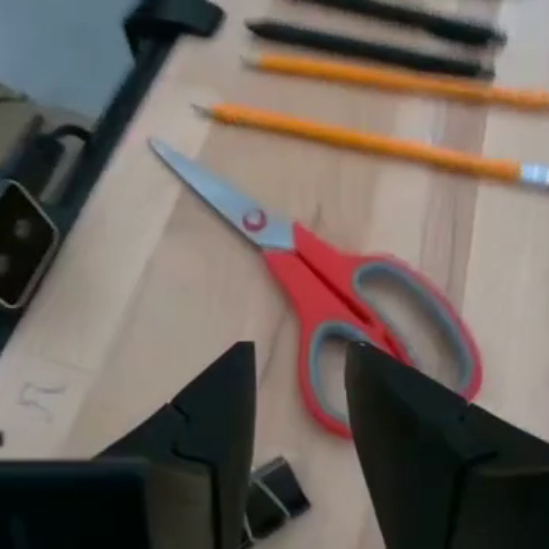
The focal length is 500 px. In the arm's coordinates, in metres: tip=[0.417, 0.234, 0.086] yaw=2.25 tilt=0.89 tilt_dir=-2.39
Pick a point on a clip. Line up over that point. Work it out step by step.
Clip: pixel (276, 491)
Where the gripper would land: (300, 441)
Gap right in the image ≈ -0.009 m
Gap up in the image ≈ -0.018 m
Image right, in the arm's axes = (cos(yaw), sin(yaw)) = (cos(2.25), sin(2.25)) = (-0.628, 0.778)
Image up, in the arm's axes = (-sin(yaw), cos(yaw)) = (-0.778, -0.628)
Move = gap right * image right + gap up * image up = -0.009 * (-0.628, 0.778) + (-0.018) * (-0.778, -0.628) = (0.020, 0.004) m
Goal = tip + move = (0.417, 0.234) + (0.020, 0.004) = (0.437, 0.238) m
Distance to move = sqrt(0.020^2 + 0.004^2) = 0.02040 m
Lined up already (within 0.02 m)? 0.02040 >= 0.02, so no
